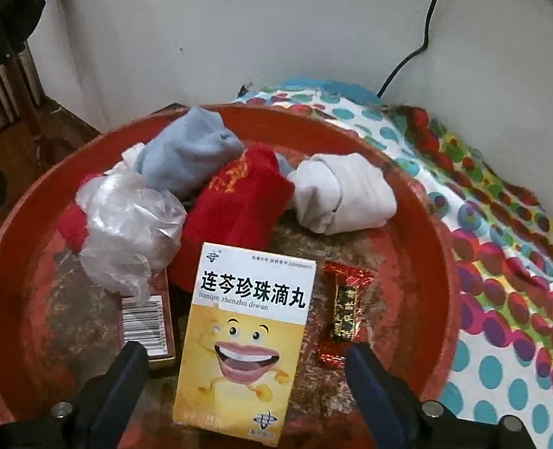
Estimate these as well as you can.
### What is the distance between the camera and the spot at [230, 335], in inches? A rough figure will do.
5

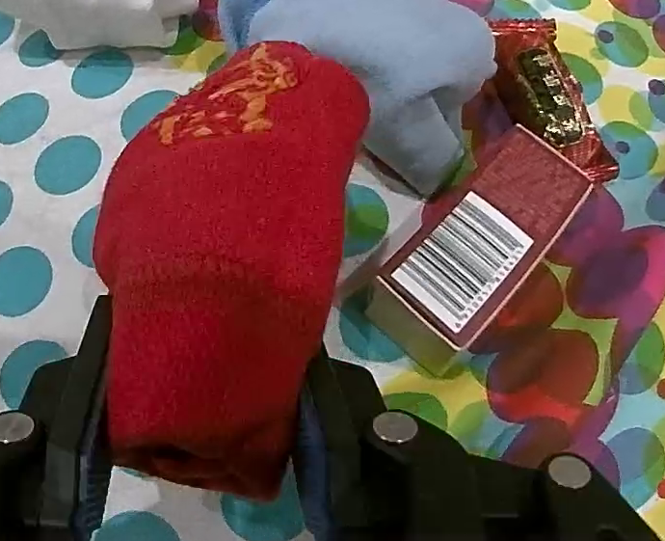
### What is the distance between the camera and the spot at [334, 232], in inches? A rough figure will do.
4

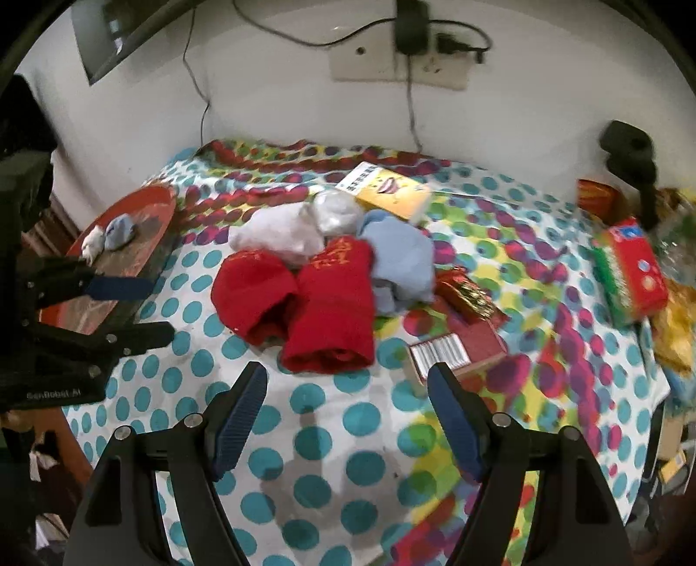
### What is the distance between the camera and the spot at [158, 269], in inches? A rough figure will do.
10

